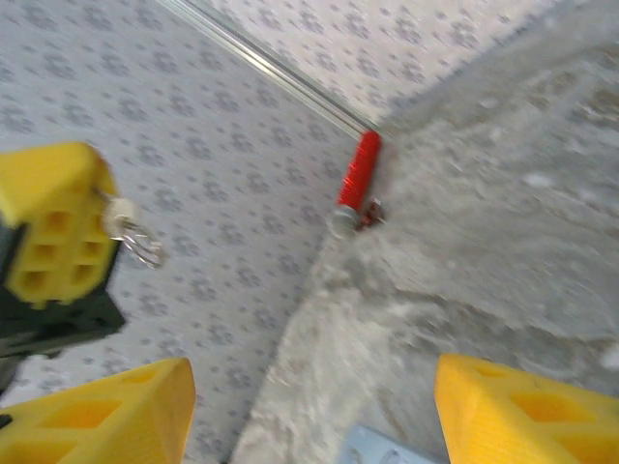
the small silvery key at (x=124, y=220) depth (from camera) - 150 mm
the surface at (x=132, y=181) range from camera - 662 mm
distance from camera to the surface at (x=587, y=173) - 311 mm
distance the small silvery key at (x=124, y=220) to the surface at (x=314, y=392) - 424 mm
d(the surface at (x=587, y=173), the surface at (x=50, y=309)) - 381 mm
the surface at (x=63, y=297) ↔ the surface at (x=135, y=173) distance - 564 mm
